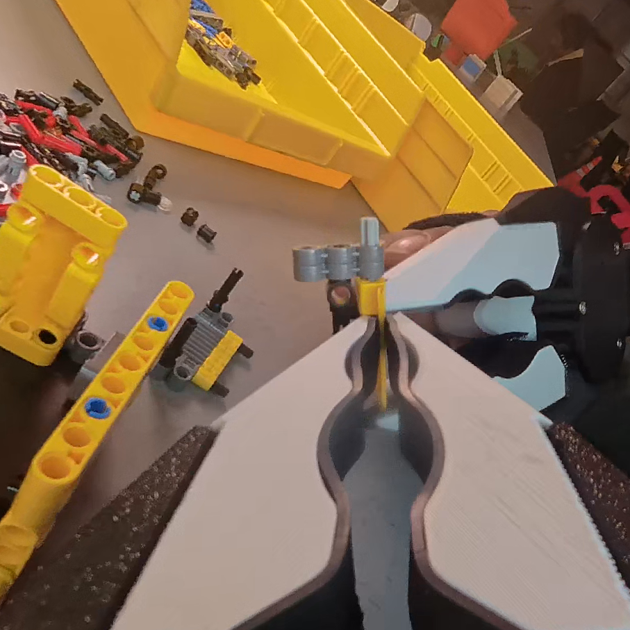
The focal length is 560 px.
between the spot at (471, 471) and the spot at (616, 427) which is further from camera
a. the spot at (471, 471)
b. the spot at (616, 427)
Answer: b
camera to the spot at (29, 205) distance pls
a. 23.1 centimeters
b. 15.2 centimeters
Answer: b
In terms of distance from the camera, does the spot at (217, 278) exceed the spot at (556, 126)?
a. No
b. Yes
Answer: a
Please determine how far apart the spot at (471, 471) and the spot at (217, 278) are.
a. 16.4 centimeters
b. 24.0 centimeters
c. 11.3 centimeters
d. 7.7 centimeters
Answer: b
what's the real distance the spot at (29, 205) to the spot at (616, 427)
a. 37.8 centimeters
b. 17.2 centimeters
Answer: a
